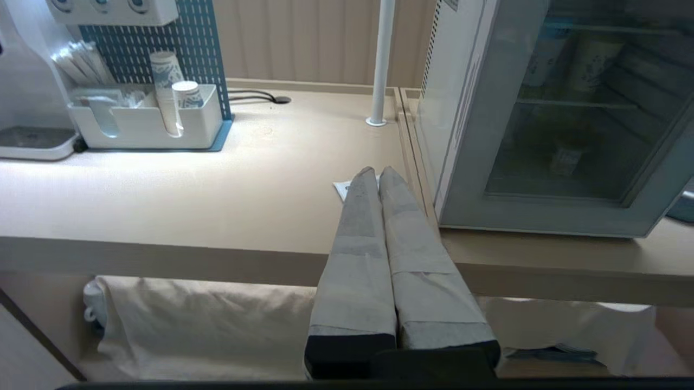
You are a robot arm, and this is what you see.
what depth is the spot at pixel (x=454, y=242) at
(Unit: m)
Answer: 0.620 metres
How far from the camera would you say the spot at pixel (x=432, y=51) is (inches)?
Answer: 29.6 inches
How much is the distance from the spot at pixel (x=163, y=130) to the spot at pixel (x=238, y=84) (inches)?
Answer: 14.7 inches
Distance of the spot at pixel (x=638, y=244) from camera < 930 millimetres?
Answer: yes
